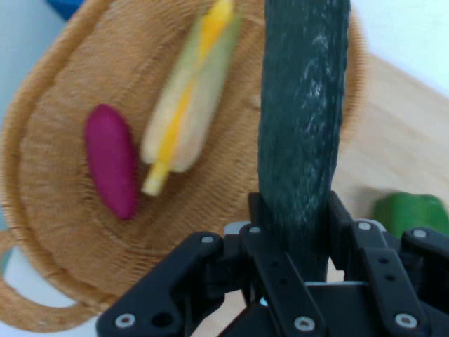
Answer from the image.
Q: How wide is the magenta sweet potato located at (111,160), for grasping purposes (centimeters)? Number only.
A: 5
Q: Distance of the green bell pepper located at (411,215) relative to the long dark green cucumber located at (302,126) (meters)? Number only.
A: 0.22
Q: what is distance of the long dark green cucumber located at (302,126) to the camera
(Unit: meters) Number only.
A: 0.16
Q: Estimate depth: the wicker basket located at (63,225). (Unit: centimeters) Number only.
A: 41
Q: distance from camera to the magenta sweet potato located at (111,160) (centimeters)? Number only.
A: 39
